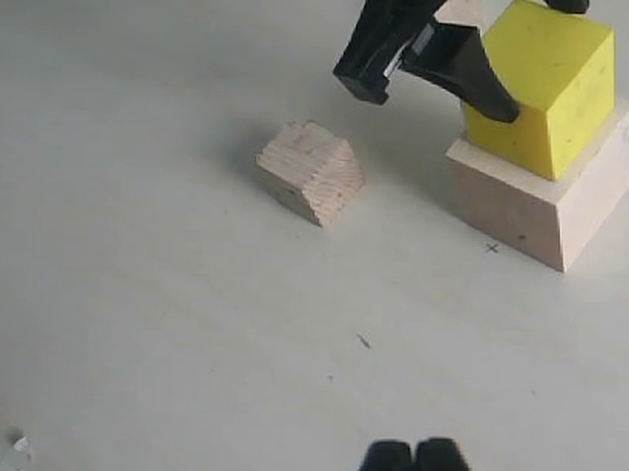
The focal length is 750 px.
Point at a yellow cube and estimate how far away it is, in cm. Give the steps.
Pixel: (551, 55)
Edges: (520, 165), (567, 14)
Size in the image = √((567 - 520)² + (165 - 14)²) = 158 px
Actual size ≈ 8.1 cm
Distance = focal length · actual size / size in the image = 750 · 8.1 / 158 = 38.4 cm
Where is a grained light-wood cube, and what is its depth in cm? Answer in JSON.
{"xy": [545, 217], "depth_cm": 43.8}
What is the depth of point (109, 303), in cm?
56.2
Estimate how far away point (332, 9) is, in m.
0.658
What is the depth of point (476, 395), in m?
0.461
